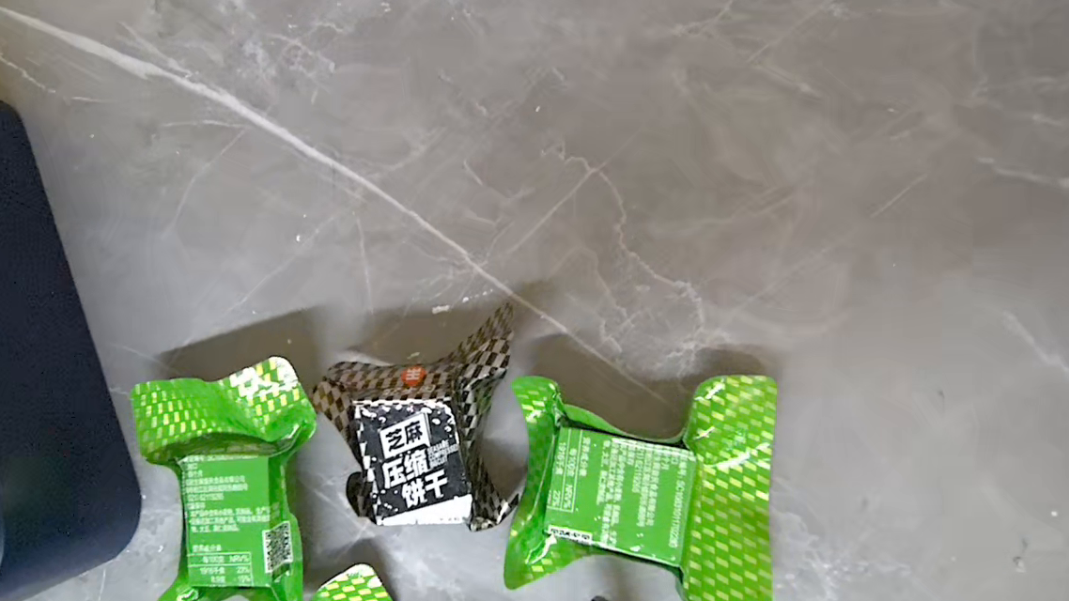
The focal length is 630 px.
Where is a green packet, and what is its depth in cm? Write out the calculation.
Position in the image: (663, 502)
Edge pixels: (523, 496), (768, 500)
Size in pixels = √((768 - 523)² + (500 - 496)²) = 245 px
Physical size ≈ 7.6 cm
Depth = focal length · physical size / size in pixels = 630 · 7.6 / 245 = 19.5 cm
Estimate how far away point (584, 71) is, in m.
0.213
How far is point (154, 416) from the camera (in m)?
0.223
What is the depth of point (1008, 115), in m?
0.188
